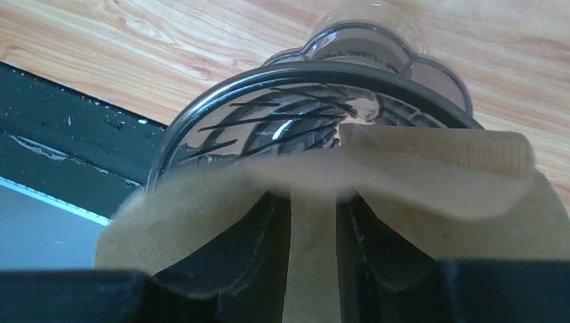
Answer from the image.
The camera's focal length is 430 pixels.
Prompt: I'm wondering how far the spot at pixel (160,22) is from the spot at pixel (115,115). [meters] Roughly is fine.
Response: Straight line: 0.10 m.

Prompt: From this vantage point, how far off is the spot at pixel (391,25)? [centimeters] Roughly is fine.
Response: Roughly 28 cm from the viewpoint.

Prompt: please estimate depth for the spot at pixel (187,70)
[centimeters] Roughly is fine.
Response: That's 34 cm.

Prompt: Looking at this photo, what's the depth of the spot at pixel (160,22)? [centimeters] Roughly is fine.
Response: Depth: 32 cm.

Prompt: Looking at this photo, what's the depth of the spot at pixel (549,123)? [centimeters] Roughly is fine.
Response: About 29 cm.

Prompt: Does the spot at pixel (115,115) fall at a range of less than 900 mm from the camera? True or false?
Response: true

